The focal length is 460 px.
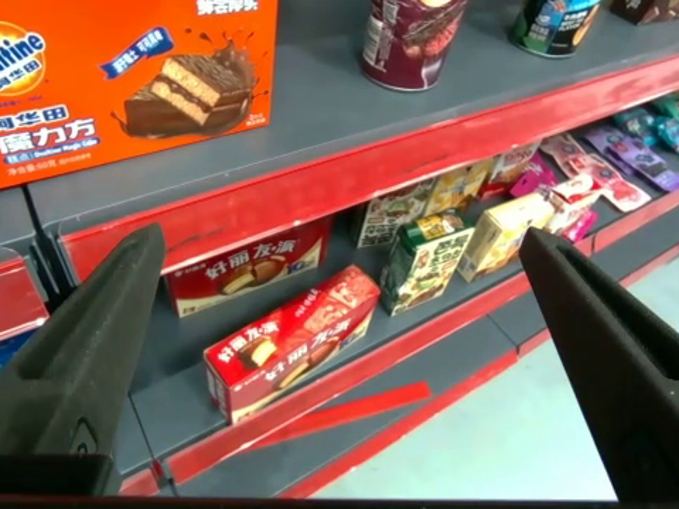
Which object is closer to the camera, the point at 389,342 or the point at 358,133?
the point at 358,133

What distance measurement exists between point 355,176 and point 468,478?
1111mm

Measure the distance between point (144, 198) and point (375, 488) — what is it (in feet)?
3.414

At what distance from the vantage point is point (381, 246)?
0.816 metres

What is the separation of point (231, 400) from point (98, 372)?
47.9 centimetres

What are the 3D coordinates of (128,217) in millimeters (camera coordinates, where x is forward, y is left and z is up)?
(247, 116, 21)

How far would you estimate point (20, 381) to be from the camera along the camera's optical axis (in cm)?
7.1

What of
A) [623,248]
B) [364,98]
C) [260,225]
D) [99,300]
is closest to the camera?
[99,300]

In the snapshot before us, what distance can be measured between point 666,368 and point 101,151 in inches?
10.70

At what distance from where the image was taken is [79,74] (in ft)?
0.729

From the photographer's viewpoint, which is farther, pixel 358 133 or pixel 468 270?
pixel 468 270

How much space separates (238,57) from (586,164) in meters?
0.887

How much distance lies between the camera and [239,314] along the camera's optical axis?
2.267 feet

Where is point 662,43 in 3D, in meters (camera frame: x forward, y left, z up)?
(0.501, -0.339, 0.222)

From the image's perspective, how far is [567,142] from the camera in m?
0.989

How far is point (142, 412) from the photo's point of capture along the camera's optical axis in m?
0.578

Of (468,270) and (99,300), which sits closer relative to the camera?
(99,300)

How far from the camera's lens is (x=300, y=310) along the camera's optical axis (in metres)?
0.573

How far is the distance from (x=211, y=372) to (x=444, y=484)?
34.61 inches

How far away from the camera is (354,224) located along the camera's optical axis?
2.611 ft

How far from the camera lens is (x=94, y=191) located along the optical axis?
0.820ft

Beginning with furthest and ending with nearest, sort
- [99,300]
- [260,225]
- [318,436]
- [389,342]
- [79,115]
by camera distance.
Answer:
[318,436] → [389,342] → [260,225] → [79,115] → [99,300]

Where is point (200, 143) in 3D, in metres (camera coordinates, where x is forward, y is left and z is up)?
(0.290, 0.089, 0.071)
